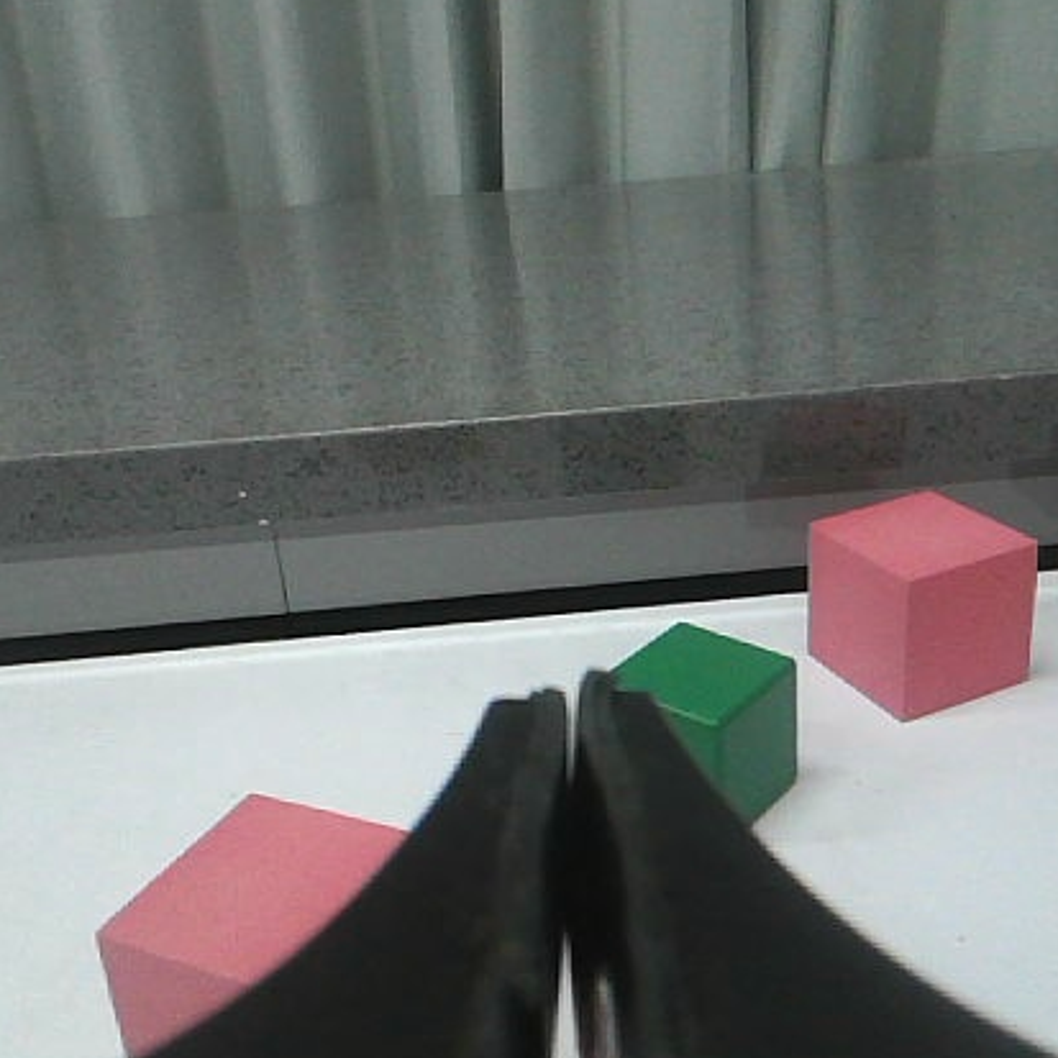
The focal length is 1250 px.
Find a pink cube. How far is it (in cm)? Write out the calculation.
Pixel: (920, 582)
Edges: (810, 605), (1033, 605)
Apparent span = 1033 − 810 = 223 px
Physical span ≈ 8.3 cm
Distance = focal length × physical span ÷ apparent span = 1250 × 8.3 ÷ 223 = 46.5 cm
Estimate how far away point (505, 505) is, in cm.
54.8
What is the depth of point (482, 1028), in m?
0.065
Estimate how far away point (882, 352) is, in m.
0.573
